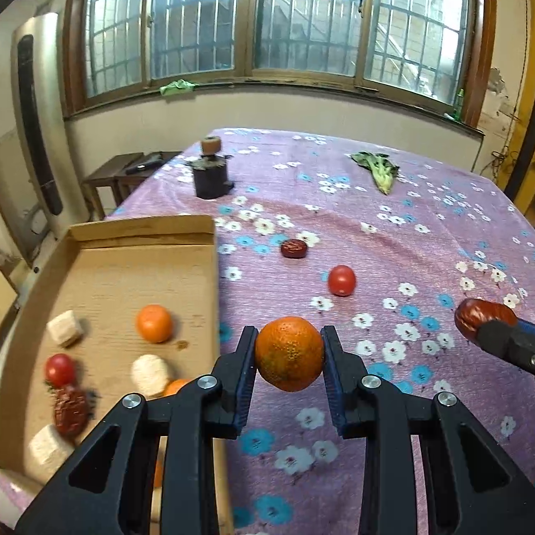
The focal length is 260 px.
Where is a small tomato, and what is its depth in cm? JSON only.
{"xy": [341, 279], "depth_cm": 24.4}
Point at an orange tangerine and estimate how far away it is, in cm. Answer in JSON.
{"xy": [288, 353], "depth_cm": 9.6}
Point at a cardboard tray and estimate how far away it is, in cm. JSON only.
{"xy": [143, 235], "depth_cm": 27.2}
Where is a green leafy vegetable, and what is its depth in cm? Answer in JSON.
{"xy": [378, 169], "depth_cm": 46.6}
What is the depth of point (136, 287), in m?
0.232
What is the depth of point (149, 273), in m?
0.248
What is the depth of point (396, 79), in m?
1.099
